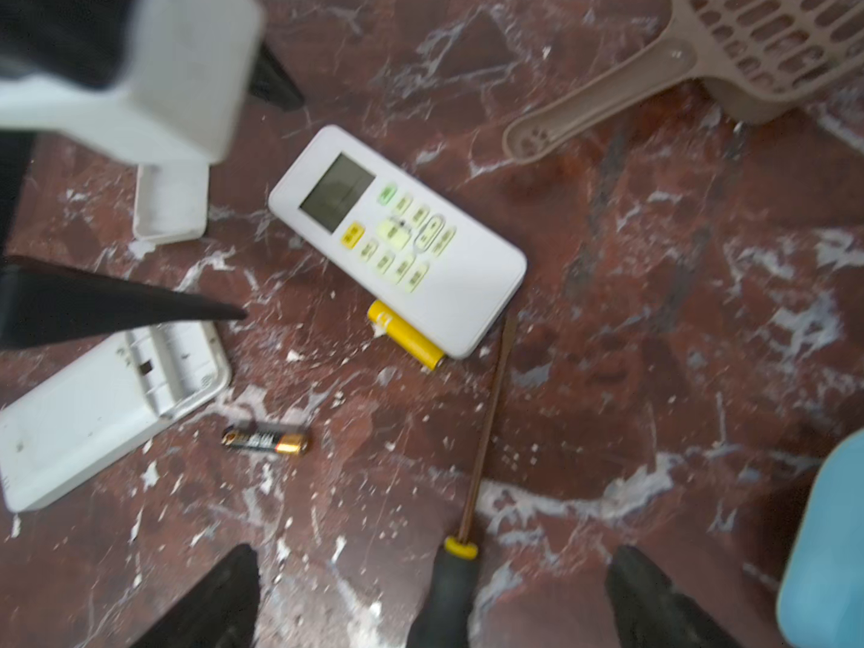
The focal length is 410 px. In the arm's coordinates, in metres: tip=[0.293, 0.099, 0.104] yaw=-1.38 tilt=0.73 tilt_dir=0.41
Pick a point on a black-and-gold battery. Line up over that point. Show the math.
Black-and-gold battery: at (268, 441)
Spot straight below the gripper: (462, 503)
Gap right in the image ≈ -0.093 m
Gap up in the image ≈ 0.025 m
Image right, in the arm's axes = (cos(yaw), sin(yaw)) = (cos(-1.38), sin(-1.38)) = (0.190, -0.982)
Image up, in the arm's axes = (-sin(yaw), cos(yaw)) = (0.982, 0.190)
Move = gap right × image right + gap up × image up = -0.093 × (0.190, -0.982) + 0.025 × (0.982, 0.190) = (0.007, 0.096) m
New position = tip + move = (0.293, 0.099) + (0.007, 0.096) = (0.300, 0.195) m
Length of the move = √(0.007² + 0.096²) = 0.096 m
Already lined up (within 0.02 m)? 0.096 ≥ 0.02, so no
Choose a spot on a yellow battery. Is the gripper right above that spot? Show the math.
Yellow battery: at (409, 338)
Spot straight below the gripper: (462, 503)
Gap right in the image ≈ -0.024 m
Gap up in the image ≈ 0.070 m
Image right, in the arm's axes = (cos(yaw), sin(yaw)) = (cos(-1.38), sin(-1.38)) = (0.190, -0.982)
Image up, in the arm's axes = (-sin(yaw), cos(yaw)) = (0.982, 0.190)
Move = gap right × image right + gap up × image up = -0.024 × (0.190, -0.982) + 0.070 × (0.982, 0.190) = (0.064, 0.037) m
New position = tip + move = (0.293, 0.099) + (0.064, 0.037) = (0.357, 0.136) m
Length of the move = √(0.064² + 0.037²) = 0.074 m
Lined up (within 0.02 m)? 0.074 ≥ 0.02, so no
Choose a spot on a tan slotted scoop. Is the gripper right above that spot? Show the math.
Tan slotted scoop: at (772, 28)
Spot straight below the gripper: (462, 503)
Gap right in the image ≈ 0.158 m
Gap up in the image ≈ 0.210 m
Image right, in the arm's axes = (cos(yaw), sin(yaw)) = (cos(-1.38), sin(-1.38)) = (0.190, -0.982)
Image up, in the arm's axes = (-sin(yaw), cos(yaw)) = (0.982, 0.190)
Move = gap right × image right + gap up × image up = 0.158 × (0.190, -0.982) + 0.210 × (0.982, 0.190) = (0.236, -0.115) m
New position = tip + move = (0.293, 0.099) + (0.236, -0.115) = (0.529, -0.016) m
Length of the move = √(0.236² + (-0.115)²) = 0.263 m
Lined up (within 0.02 m)? 0.263 ≥ 0.02, so no
